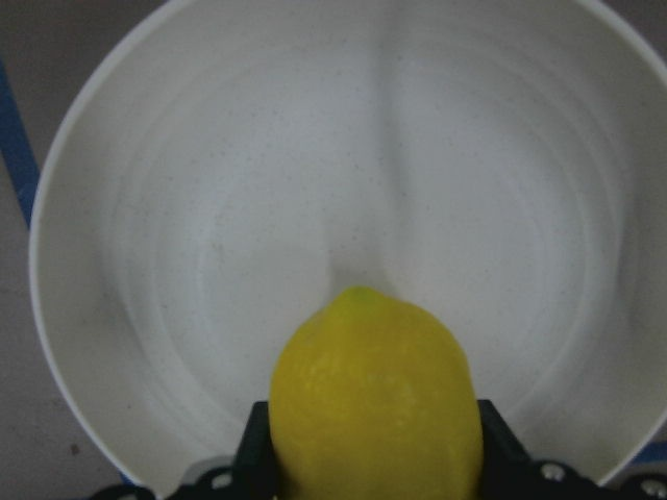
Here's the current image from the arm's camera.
Euclidean distance the yellow lemon at pixel [375, 400] to the flat cream plate at pixel [262, 157]	3.1 inches
Euclidean distance the spot at pixel [237, 218] to the spot at pixel [581, 256]	4.4 inches
relative depth the flat cream plate at pixel [262, 157] wrt the yellow lemon at pixel [375, 400]	1.3 inches
measured distance the spot at pixel [240, 177] to the spot at pixel [535, 176]	3.6 inches
range to the spot at pixel [237, 218]	6.1 inches
the spot at pixel [330, 424] distance from lens	4.6 inches
the spot at pixel [240, 177] z distance from camera	5.9 inches
